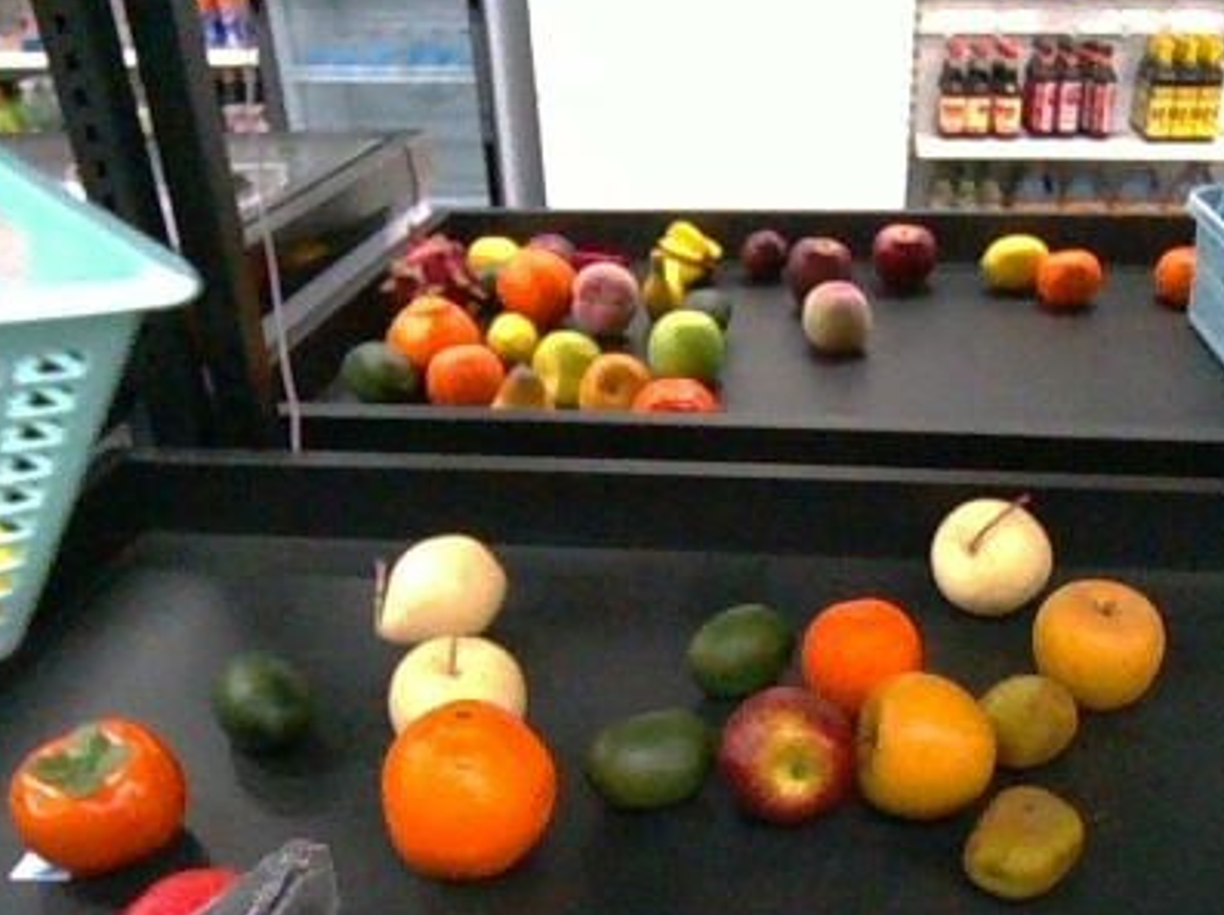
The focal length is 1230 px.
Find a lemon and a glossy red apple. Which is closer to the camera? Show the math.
Lemon: at (1009, 263), depth: about 188.4 cm
Glossy red apple: at (784, 740), depth: about 73.1 cm
Compare the depths: 73.1 < 188.4
Closer to the camera: glossy red apple
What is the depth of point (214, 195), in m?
1.01
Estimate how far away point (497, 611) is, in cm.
94.4
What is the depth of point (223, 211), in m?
1.02
